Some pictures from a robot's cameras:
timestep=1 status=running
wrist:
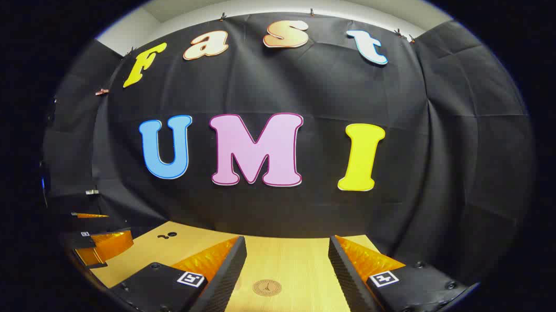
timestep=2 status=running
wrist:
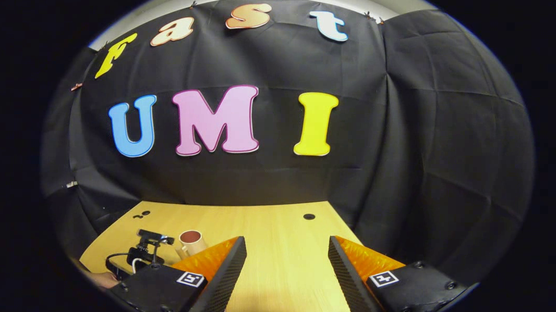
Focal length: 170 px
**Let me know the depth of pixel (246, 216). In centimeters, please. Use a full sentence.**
The picture puts pixel (246, 216) at a depth of 69.7 cm.

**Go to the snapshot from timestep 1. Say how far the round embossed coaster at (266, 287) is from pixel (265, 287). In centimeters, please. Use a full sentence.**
A straight line from the round embossed coaster at (266, 287) to pixel (265, 287) would be 0.4 cm long.

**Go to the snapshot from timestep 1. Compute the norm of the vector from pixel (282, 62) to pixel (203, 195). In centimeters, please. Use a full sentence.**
The direct distance between pixel (282, 62) and pixel (203, 195) works out to 71.7 cm.

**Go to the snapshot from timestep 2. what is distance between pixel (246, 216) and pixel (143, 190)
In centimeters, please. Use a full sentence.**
As the crow flies, pixel (246, 216) to pixel (143, 190) is 61.5 cm.

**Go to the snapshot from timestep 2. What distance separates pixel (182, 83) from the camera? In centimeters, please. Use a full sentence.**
From the look of it, pixel (182, 83) is 55.4 cm from the camera.

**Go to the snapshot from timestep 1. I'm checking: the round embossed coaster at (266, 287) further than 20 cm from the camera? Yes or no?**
yes

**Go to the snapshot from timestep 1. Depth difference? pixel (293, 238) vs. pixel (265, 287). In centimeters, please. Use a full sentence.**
Taking pixel (265, 287) as the reference, pixel (293, 238) is farther away by 32.8 cm.

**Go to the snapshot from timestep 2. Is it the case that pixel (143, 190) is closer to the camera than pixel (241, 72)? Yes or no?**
no

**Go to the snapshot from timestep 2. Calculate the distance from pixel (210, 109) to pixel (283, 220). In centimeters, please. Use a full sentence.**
The distance from pixel (210, 109) to pixel (283, 220) is 60.1 cm.

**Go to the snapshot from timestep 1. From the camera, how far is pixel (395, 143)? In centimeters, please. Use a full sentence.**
Relative to the camera, pixel (395, 143) sits at a depth of 59.3 cm.

